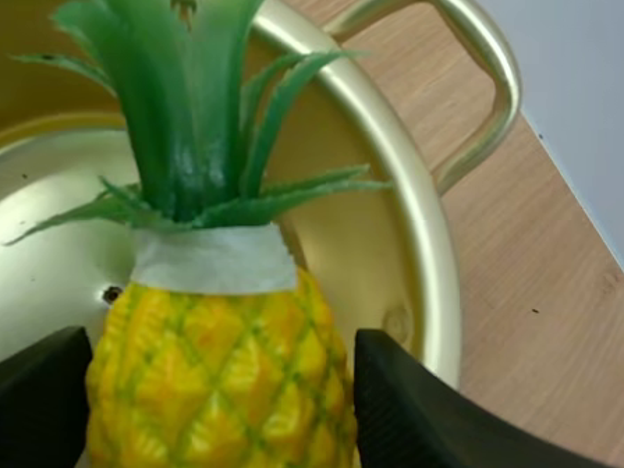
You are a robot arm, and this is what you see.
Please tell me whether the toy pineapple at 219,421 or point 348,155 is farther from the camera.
point 348,155
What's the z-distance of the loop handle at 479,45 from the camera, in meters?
0.132 meters
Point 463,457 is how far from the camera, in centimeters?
6.7 centimeters
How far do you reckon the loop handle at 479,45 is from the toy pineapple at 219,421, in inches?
4.1 inches
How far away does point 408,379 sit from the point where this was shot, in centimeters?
9.2 centimeters
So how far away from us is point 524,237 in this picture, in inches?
9.8 inches
